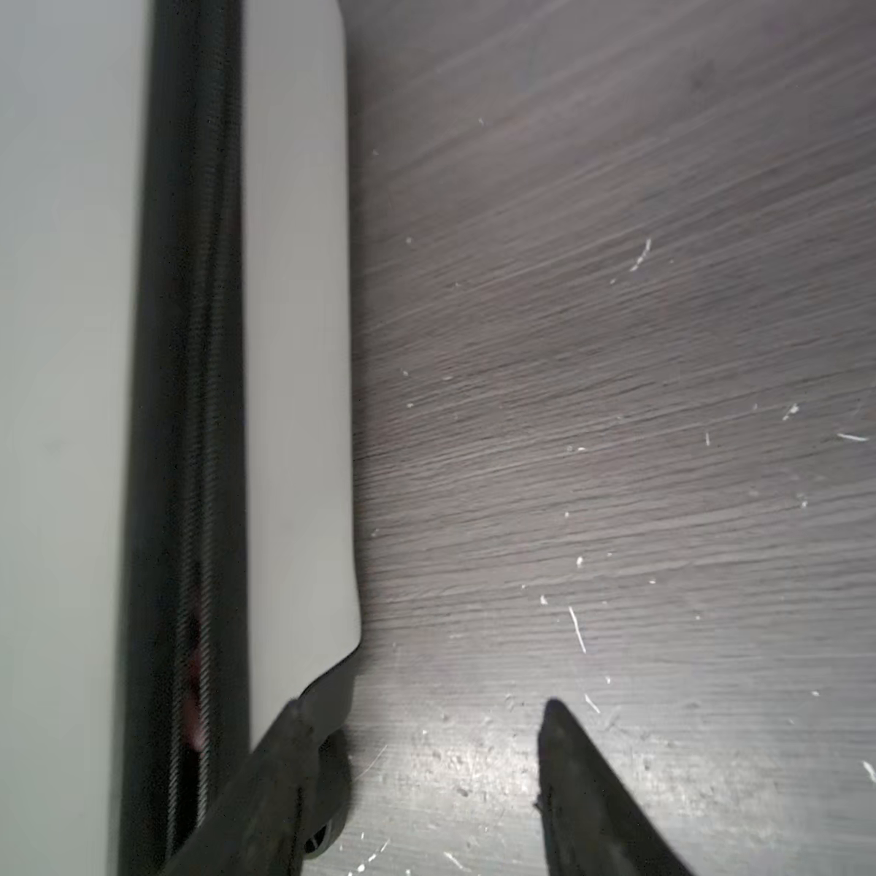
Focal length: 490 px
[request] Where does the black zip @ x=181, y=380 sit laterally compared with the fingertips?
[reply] Estimate: 6.4cm to the left.
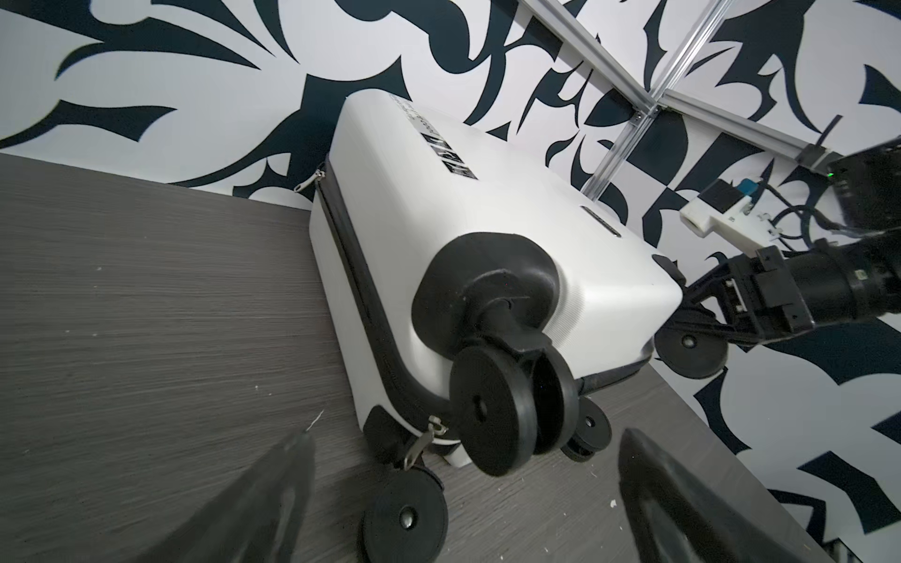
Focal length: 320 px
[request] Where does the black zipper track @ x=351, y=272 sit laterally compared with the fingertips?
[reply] Estimate: 9.5cm to the left.
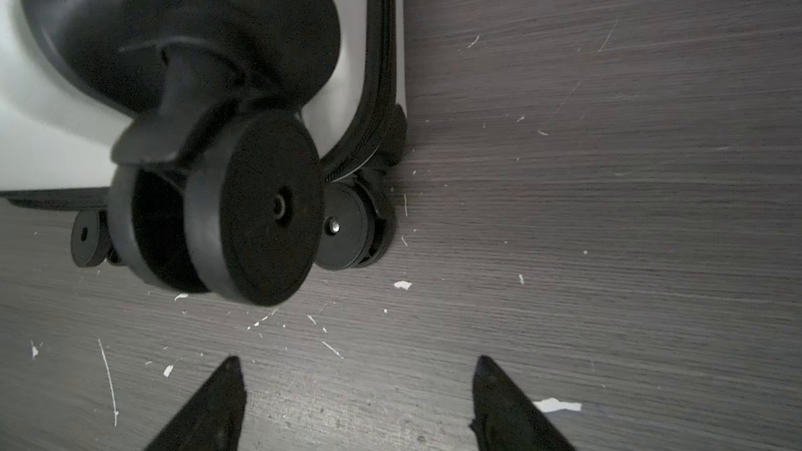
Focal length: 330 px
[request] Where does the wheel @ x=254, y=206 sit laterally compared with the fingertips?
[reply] Estimate: 2.8cm to the left.
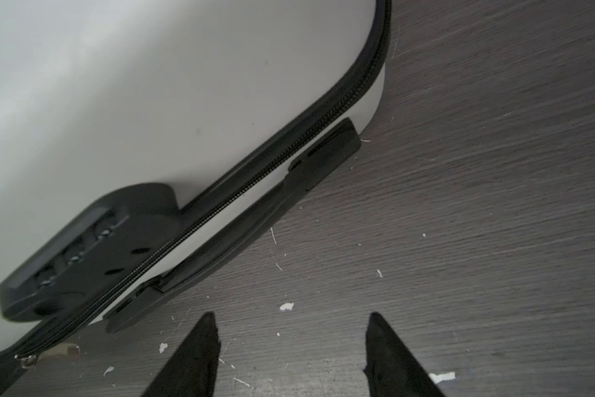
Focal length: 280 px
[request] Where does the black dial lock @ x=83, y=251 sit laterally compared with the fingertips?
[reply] Estimate: 7.3cm to the left.
